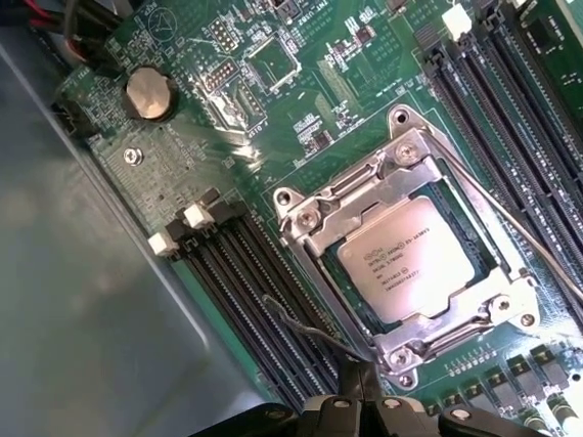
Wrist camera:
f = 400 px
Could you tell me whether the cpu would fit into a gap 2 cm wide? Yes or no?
No.
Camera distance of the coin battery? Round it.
16 cm.
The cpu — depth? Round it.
16 cm.
